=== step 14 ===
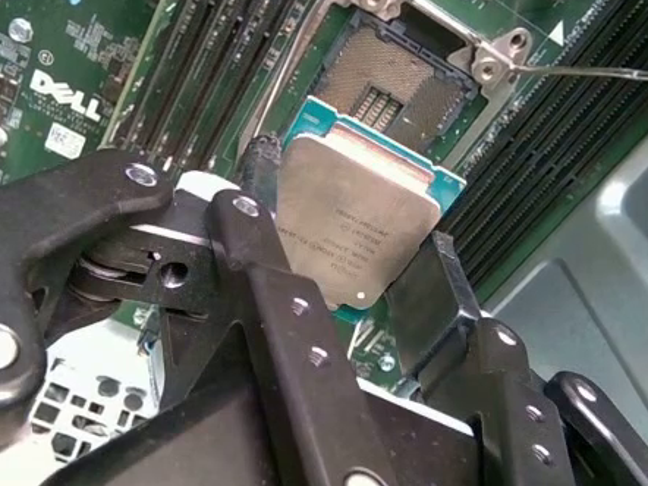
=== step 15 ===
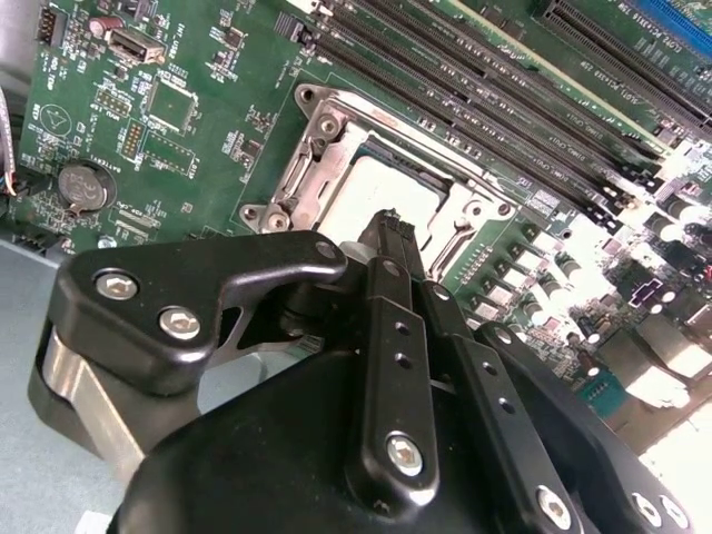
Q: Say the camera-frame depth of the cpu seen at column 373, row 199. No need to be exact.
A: 7 inches
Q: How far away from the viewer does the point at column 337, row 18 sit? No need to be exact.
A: 6 inches
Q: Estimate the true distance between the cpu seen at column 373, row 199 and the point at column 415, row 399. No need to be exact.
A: 5 inches
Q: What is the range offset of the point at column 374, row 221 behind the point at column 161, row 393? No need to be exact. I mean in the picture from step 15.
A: 4 inches
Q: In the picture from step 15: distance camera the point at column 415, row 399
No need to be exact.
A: 3 inches
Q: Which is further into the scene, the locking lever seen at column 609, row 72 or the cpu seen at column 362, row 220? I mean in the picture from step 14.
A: the locking lever
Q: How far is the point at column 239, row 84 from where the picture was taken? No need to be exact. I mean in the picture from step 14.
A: 8 inches
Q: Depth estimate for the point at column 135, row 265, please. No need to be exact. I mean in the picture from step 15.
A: 3 inches
